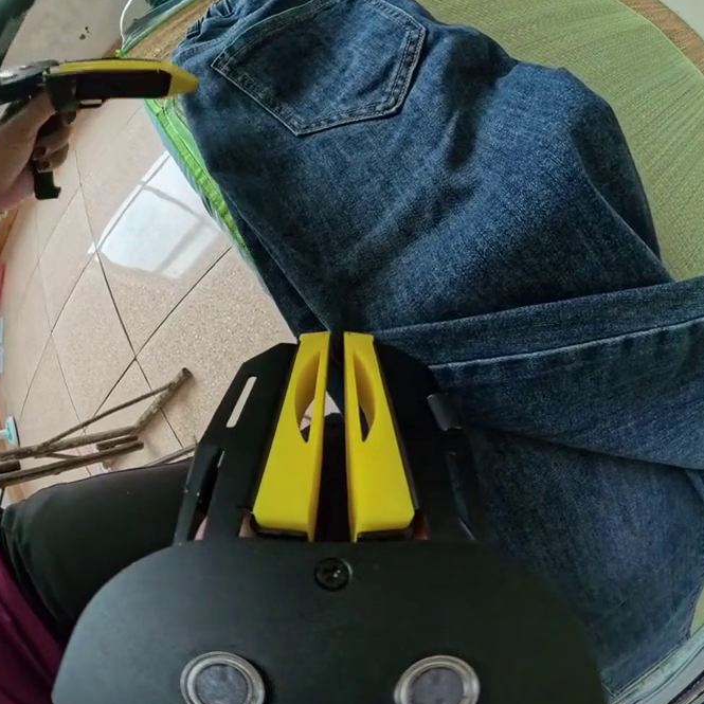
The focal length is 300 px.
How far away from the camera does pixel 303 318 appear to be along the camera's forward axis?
22.0 centimetres

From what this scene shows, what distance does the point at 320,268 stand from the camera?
8.70 inches

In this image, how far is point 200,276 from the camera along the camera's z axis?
85.3cm

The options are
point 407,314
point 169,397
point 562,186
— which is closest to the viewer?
point 562,186

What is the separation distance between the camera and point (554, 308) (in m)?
0.155

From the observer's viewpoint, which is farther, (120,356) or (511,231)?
(120,356)

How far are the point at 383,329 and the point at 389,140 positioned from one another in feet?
0.502

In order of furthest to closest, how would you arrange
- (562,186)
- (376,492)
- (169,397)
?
(169,397)
(562,186)
(376,492)

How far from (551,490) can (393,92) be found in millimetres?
353

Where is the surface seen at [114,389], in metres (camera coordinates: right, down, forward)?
(-0.989, 0.159, 0.991)

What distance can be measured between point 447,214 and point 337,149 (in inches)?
4.31

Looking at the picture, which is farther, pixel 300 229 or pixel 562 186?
pixel 300 229

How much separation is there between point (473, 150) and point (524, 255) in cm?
8.8

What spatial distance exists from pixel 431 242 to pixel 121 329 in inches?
49.30

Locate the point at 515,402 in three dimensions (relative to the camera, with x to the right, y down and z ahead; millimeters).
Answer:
(109, 34, 181)

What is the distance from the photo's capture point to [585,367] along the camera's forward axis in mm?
158

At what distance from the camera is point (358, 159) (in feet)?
0.687

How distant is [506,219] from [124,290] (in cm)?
129.2

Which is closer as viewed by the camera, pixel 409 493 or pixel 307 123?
pixel 409 493

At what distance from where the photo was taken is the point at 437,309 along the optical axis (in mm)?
187

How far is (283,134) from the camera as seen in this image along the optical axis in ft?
0.721

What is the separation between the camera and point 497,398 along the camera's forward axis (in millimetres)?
183

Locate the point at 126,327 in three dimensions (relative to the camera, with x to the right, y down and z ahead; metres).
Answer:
(-0.886, -0.094, 0.959)
